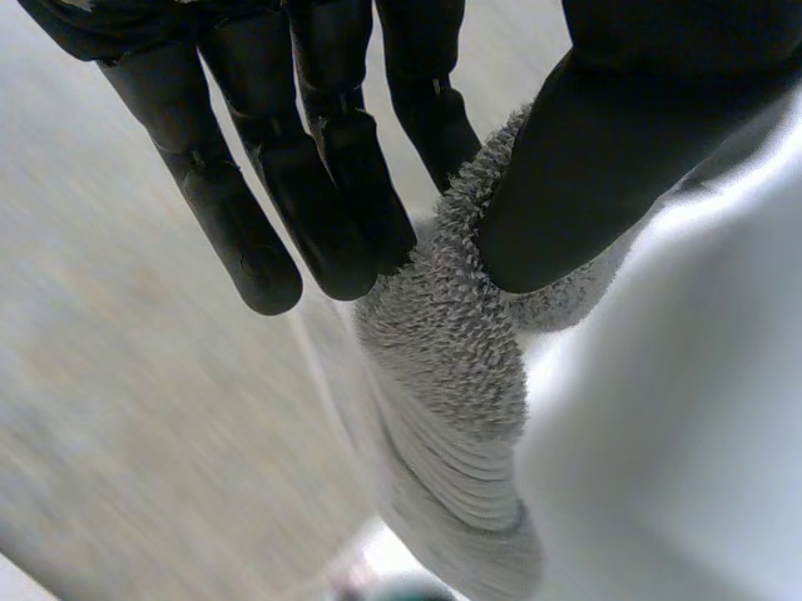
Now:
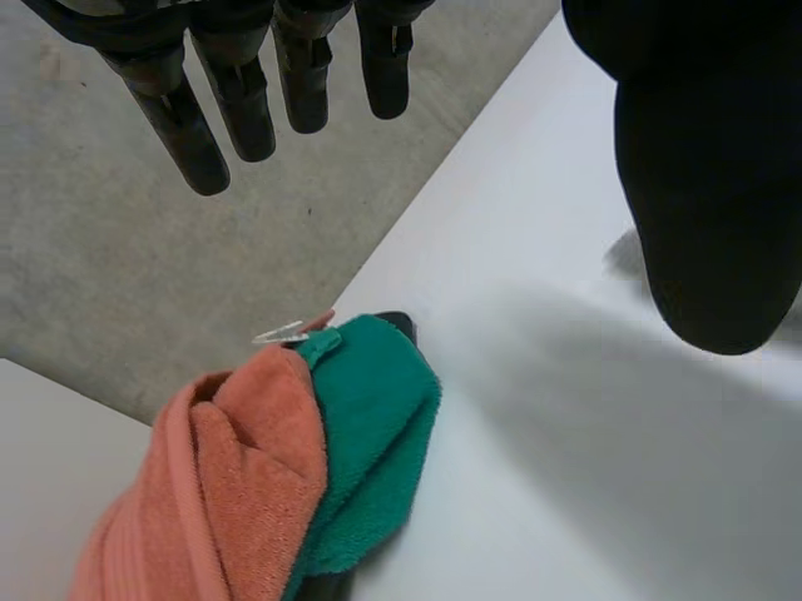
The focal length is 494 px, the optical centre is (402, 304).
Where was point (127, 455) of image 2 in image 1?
out of view
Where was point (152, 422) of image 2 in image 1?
out of view
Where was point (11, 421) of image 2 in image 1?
out of view
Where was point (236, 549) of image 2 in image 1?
out of view
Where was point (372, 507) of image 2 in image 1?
out of view
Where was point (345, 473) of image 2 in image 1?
out of view
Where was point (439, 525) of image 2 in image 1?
out of view
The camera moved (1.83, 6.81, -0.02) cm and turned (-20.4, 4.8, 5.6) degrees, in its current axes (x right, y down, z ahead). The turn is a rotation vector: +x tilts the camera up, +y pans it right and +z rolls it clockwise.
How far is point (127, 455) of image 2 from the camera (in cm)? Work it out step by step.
In image 1: out of view, so can't triangulate
Depth ≈ 59.8 cm
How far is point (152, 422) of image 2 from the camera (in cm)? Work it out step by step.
In image 1: out of view, so can't triangulate
Depth ≈ 66.6 cm
